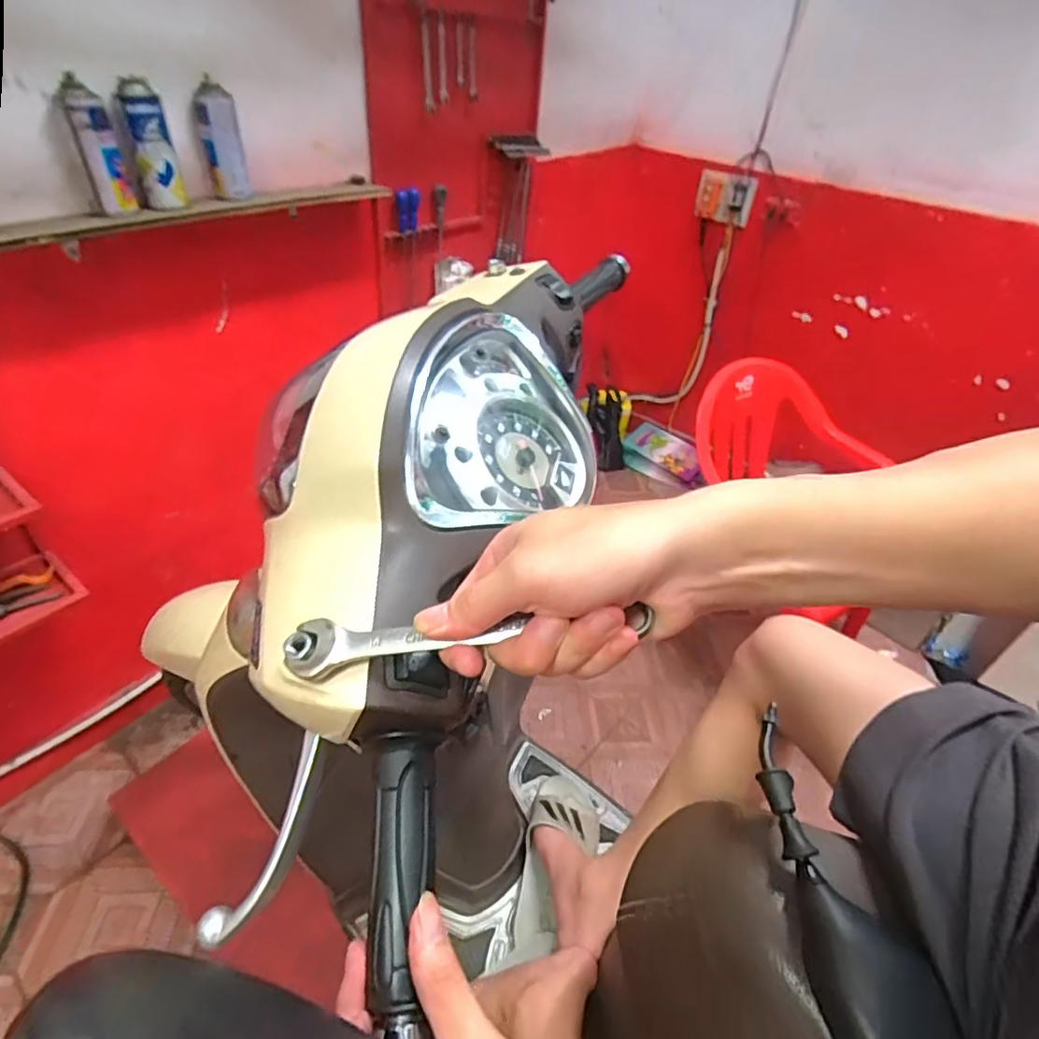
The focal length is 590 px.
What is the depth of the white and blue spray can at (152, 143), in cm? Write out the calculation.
Opposite edges: (131, 75), (169, 211)
Physical size ≈ 24.3 cm
Size in pixels = √((169 - 131)² + (211 - 75)²) = 141 px
Distance from the camera = focal length × physical size / size in pixels = 590 × 24.3 / 141 = 101.7 cm
